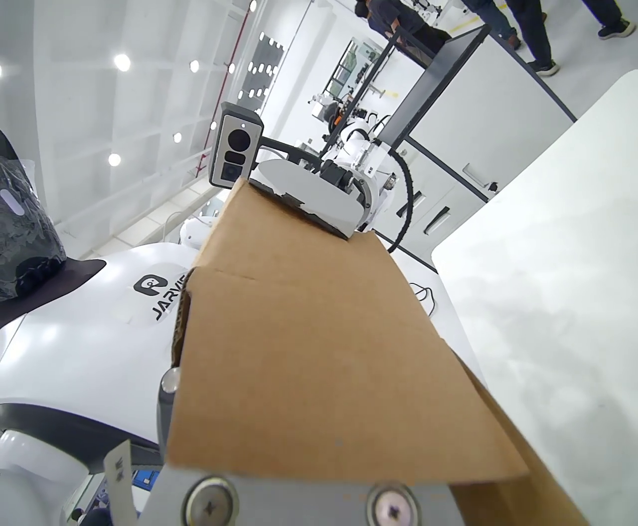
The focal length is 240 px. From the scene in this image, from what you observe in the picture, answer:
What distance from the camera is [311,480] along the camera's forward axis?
0.148 feet

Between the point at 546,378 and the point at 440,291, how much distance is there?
1.422 m

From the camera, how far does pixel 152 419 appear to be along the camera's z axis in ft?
0.751

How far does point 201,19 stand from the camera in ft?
14.151

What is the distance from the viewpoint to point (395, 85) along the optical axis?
412.3 centimetres

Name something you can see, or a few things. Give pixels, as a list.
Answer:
- broad carton panel (308, 349)

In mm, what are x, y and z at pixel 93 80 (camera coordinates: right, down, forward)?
(-3036, -2419, 3139)

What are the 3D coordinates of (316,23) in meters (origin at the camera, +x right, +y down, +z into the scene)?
(0.159, -5.340, 5.319)

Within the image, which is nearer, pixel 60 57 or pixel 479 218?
pixel 479 218

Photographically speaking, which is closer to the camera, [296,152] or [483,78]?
[296,152]

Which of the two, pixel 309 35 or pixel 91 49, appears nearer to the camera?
pixel 91 49

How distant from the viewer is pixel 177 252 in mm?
358

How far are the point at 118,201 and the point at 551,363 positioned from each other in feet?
19.633

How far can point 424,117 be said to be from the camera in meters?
0.812

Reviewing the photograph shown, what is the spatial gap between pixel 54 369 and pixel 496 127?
1.192 meters

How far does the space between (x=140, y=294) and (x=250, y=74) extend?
24.533 feet

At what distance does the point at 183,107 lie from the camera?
198.61 inches

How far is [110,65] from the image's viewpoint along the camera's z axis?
10.670 ft
